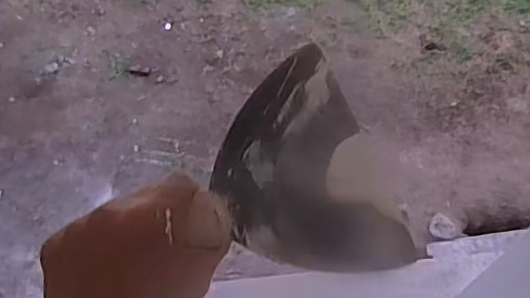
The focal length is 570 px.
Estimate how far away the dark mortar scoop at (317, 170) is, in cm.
34.2
